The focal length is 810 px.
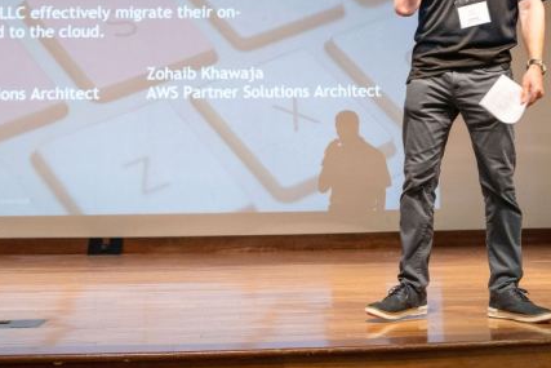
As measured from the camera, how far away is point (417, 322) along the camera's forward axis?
2.33 metres

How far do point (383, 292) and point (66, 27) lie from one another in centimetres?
283

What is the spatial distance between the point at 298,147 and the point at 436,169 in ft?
8.90

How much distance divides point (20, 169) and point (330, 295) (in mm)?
2631

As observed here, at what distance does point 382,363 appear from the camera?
6.45 ft

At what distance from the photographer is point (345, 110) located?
4.99 metres

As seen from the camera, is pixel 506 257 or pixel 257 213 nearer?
pixel 506 257

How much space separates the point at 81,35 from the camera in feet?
16.1

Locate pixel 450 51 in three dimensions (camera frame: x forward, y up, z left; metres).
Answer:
(2.29, 0.38, -0.50)

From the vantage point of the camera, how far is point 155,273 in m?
4.00

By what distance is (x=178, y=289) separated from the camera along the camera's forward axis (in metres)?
3.32

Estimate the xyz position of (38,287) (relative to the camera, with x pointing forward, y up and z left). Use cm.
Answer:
(349, -43, 101)

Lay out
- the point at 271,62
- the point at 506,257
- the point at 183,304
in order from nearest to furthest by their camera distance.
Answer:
the point at 506,257, the point at 183,304, the point at 271,62

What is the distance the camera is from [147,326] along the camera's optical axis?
240 cm

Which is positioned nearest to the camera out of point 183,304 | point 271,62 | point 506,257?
point 506,257

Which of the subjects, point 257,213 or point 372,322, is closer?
point 372,322

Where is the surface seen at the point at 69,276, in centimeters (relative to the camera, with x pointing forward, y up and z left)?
(388, -43, 97)

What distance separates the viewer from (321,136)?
16.4 feet

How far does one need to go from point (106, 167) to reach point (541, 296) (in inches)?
114

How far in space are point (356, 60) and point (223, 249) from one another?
144cm

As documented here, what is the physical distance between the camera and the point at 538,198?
5.25 m

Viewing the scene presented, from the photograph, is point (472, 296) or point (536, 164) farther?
point (536, 164)

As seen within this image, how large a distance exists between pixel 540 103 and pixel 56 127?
10.2ft
